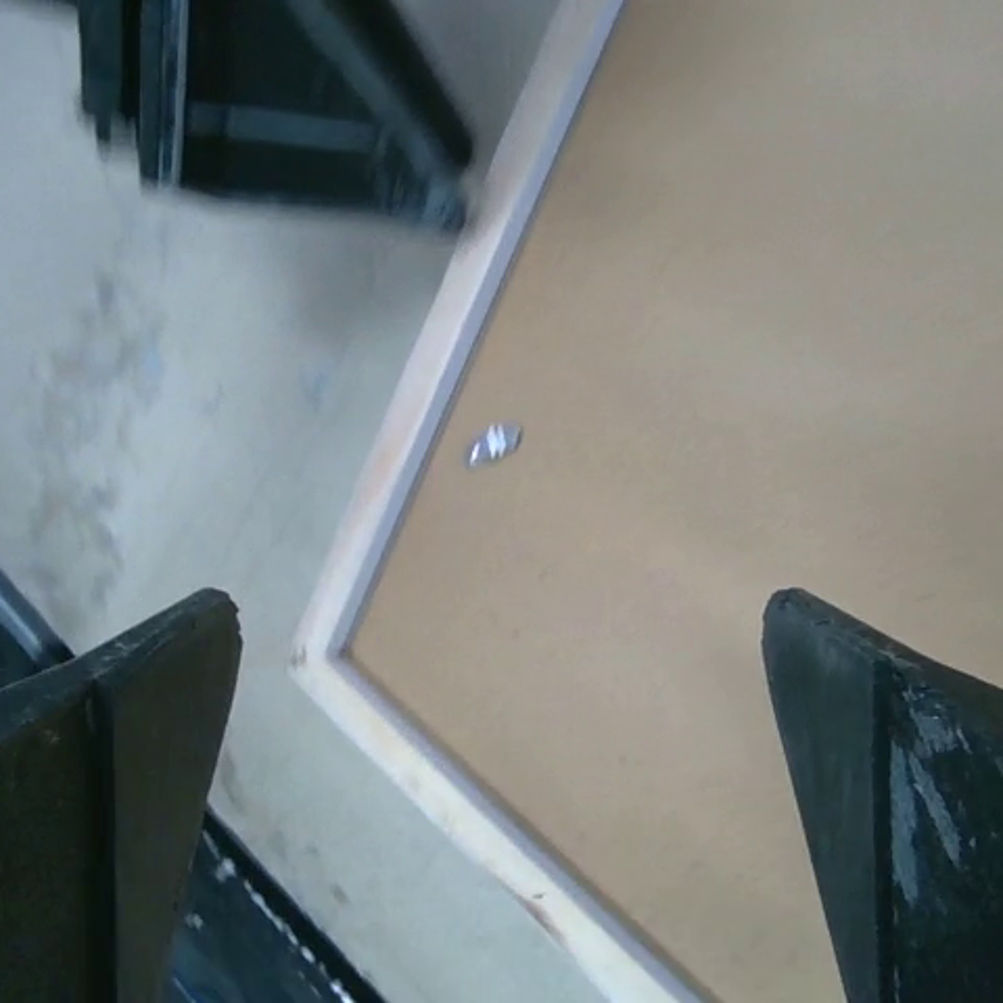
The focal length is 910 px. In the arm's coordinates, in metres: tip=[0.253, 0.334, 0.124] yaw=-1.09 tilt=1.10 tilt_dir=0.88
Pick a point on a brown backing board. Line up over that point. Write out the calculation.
Brown backing board: at (926, 360)
Spot straight below the gripper: (753, 596)
Error right in the image ≈ 0.043 m
Error up in the image ≈ 0.054 m
Image right, in the arm's axes = (cos(yaw), sin(yaw)) = (cos(-1.09), sin(-1.09)) = (0.462, -0.887)
Image up, in the arm's axes = (-sin(yaw), cos(yaw)) = (0.887, 0.462)
Move = error right × image right + error up × image up = 0.043 × (0.462, -0.887) + 0.054 × (0.887, 0.462) = (0.068, -0.013) m
Target = tip + move = (0.253, 0.334) + (0.068, -0.013) = (0.321, 0.321) m
Length of the move = √(0.068² + (-0.013)²) = 0.069 m
Lined up to begin with (within 0.02 m)? 0.069 ≥ 0.02, so no
